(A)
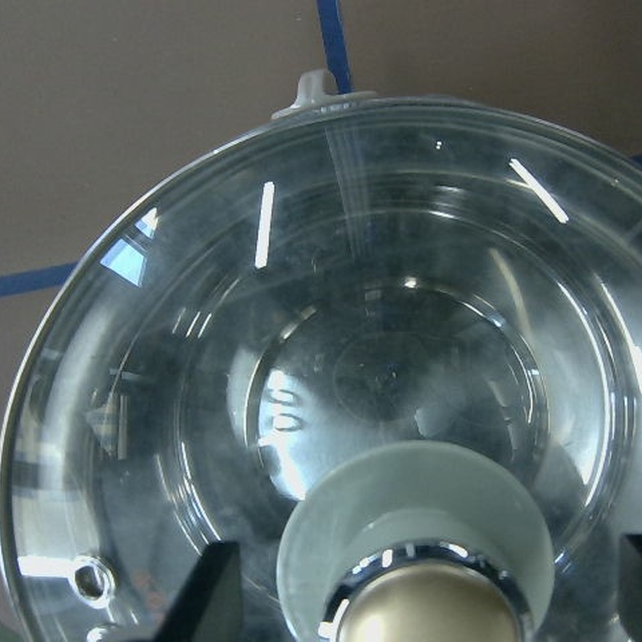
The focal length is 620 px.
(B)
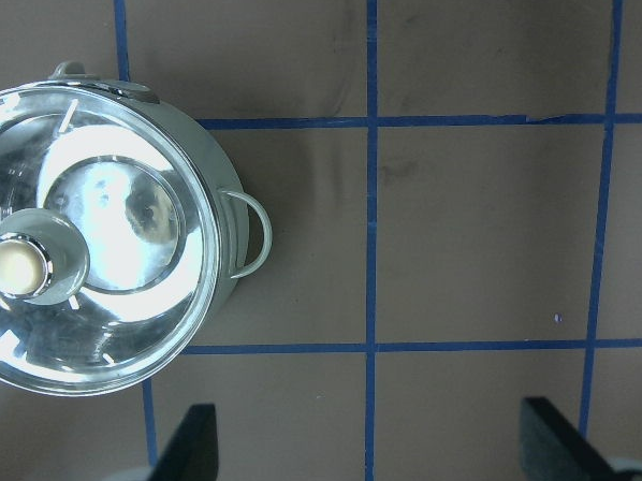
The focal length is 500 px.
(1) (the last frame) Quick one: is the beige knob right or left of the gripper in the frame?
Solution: left
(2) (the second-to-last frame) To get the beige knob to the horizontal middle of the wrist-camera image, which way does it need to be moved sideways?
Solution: left
